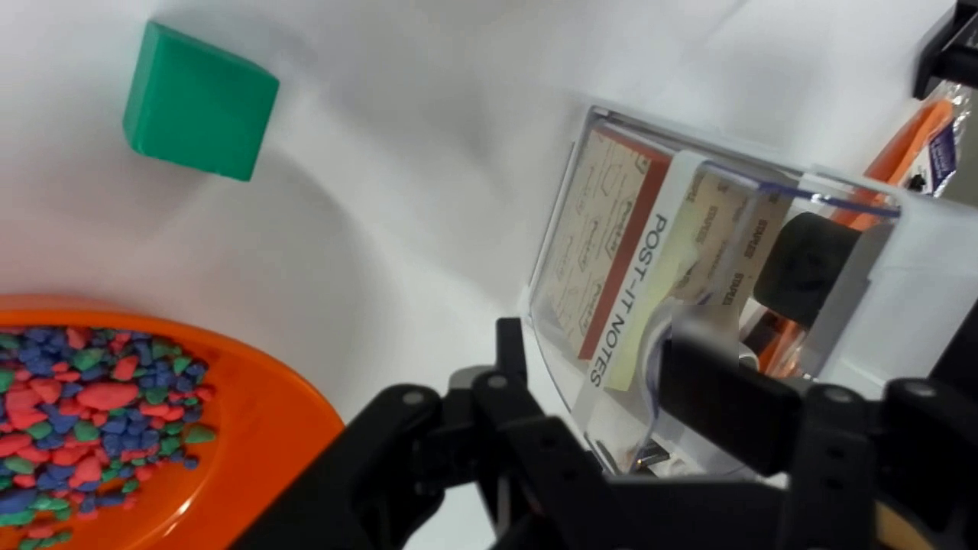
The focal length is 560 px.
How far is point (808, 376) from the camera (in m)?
0.180
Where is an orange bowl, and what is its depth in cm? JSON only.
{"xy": [276, 422], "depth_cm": 19.9}
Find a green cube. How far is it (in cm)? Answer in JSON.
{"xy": [202, 94], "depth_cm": 14.1}
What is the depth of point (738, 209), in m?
0.182
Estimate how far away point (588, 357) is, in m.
0.232
